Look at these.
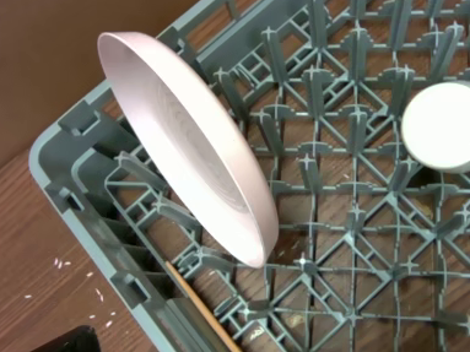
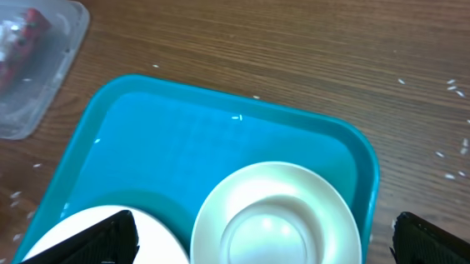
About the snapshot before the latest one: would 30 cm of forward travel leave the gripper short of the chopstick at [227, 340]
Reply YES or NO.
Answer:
NO
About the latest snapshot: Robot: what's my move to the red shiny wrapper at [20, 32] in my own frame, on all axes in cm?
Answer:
About 28.8 cm left, 4.1 cm up and 25.8 cm forward.
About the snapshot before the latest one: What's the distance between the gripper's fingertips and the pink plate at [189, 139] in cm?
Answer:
Close to 24.5 cm.
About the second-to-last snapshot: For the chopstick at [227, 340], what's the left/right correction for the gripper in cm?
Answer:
For the chopstick at [227, 340]: 5.5 cm left.
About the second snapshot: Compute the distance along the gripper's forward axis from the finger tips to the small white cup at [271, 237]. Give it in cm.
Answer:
Something like 4.3 cm.
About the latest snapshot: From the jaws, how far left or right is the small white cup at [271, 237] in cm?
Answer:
Roughly 0.4 cm right for the small white cup at [271, 237].
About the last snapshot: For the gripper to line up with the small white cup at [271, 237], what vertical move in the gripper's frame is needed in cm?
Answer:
Estimate: 5.1 cm down.
